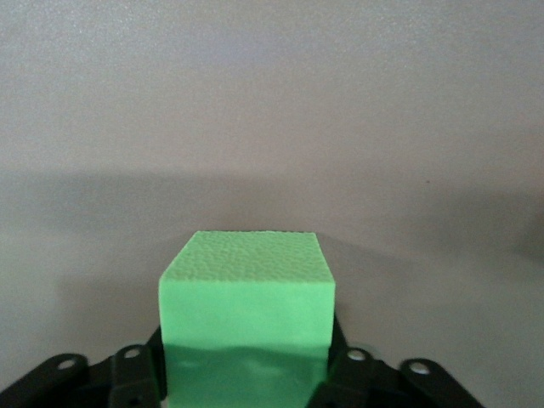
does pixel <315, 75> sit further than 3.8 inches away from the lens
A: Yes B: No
A: Yes
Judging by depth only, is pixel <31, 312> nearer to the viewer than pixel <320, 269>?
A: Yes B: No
B: No
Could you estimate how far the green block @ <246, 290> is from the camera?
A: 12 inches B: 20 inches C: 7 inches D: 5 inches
D: 5 inches
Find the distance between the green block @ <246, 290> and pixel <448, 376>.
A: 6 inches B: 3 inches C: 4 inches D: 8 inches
B: 3 inches
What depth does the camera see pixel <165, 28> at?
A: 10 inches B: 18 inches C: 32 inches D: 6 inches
D: 6 inches
